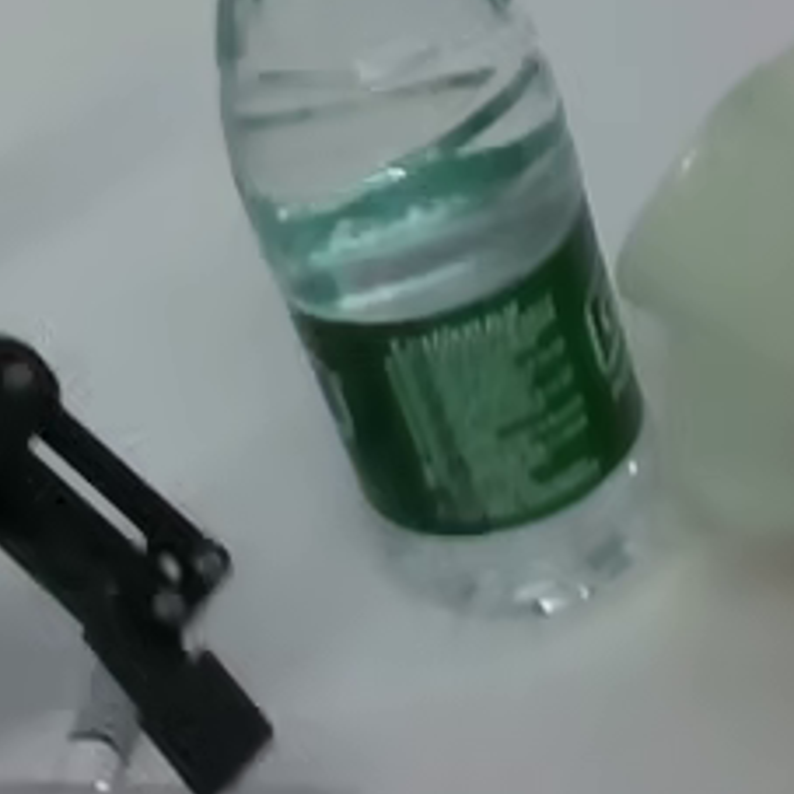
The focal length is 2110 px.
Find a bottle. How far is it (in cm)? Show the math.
Location: (403, 159)
Edges: (252, 226), (561, 103)
Span in the image = √((561 − 252)² + (226 − 103)²) = 333 px
True span ≈ 5.8 cm
Depth = focal length × true span ÷ span in the image = 2110 × 5.8 ÷ 333 = 36.8 cm
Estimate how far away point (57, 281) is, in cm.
57.2
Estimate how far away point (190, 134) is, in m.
0.613
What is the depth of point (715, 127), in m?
0.434
